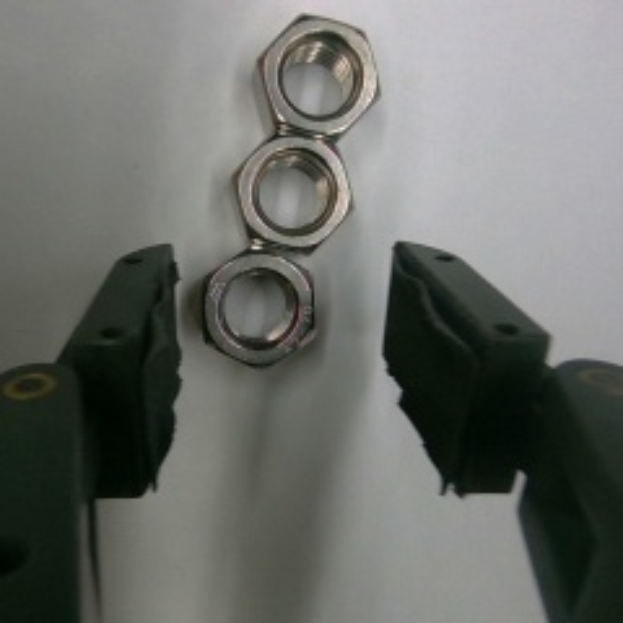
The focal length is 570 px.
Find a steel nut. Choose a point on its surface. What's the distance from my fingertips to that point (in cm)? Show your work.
Where the fingertips would meet: at (294, 321), depth ≈ 11.2 cm
Steel nut: at (258, 351), depth ≈ 10.9 cm
Ahead = object depth - fingertip depth = 10.9 - 11.2 = -0.3 cm
Right of the fingertips ≈ -0.7 cm
Down from the fingertips ≈ 0.6 cm
Straight-line distance = sqrt(ahead^2 + right^2 + down^2) = sqrt((-0.3)^2 + (-0.7)^2 + 0.6^2) = 1.0 cm
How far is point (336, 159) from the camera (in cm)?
10.8
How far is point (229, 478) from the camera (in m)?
0.124
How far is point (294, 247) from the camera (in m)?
0.110
